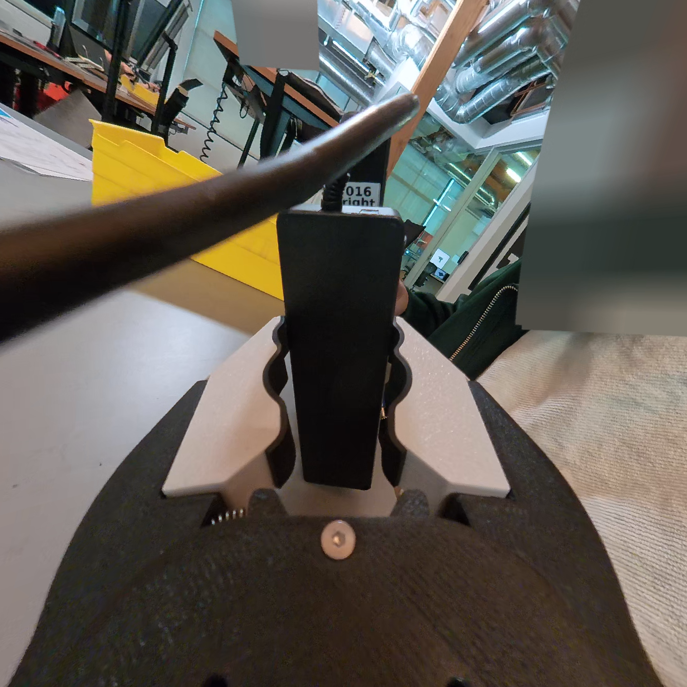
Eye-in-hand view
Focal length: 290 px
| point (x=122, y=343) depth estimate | 219 millimeters |
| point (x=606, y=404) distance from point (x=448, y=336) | 148 millimeters |
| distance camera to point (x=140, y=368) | 209 millimeters |
